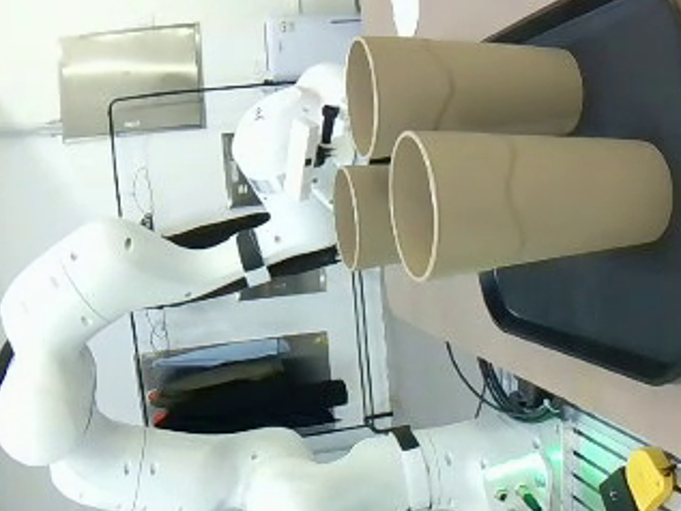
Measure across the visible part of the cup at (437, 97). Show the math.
True span: about 17.1 cm
Edges: (346, 97), (583, 97)
Span in the image = 583 - 346 = 237 px
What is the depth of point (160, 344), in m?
4.110
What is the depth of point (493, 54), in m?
0.503
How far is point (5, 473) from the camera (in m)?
4.152
